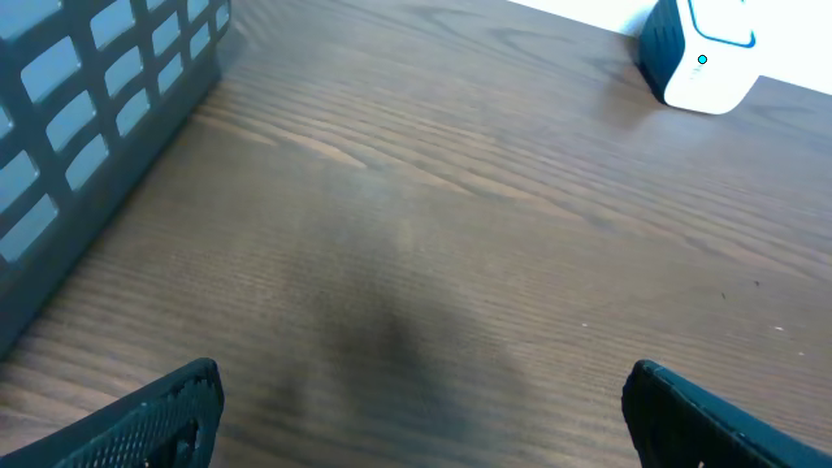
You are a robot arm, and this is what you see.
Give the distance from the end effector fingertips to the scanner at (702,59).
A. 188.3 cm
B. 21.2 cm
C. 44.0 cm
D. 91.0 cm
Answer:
C.
